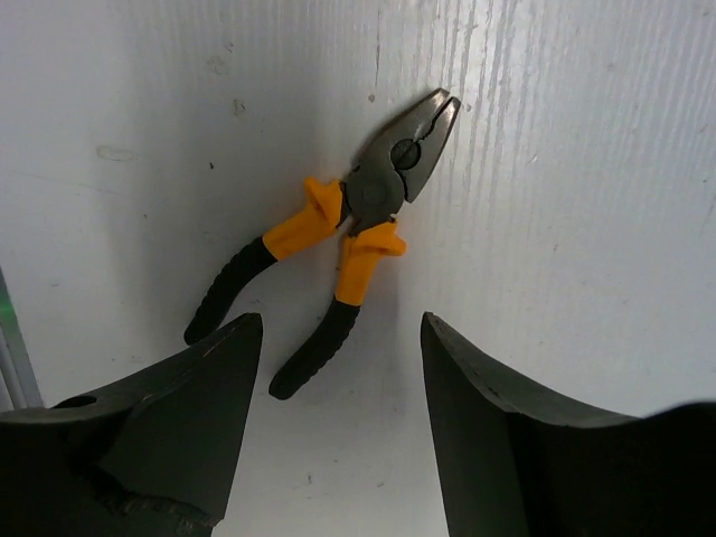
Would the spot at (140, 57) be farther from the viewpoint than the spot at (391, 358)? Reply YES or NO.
NO.
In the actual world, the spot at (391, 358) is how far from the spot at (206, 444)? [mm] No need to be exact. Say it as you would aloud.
One hundred ten millimetres.
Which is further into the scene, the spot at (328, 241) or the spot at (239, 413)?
The spot at (328, 241).
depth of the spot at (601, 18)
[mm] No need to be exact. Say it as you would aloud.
One hundred forty-four millimetres.
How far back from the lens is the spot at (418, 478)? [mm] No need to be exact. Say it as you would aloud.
Two hundred twenty-five millimetres.
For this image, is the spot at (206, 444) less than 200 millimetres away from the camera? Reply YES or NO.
YES.
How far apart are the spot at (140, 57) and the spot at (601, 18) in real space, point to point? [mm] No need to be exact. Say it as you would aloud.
One hundred fifty-seven millimetres.
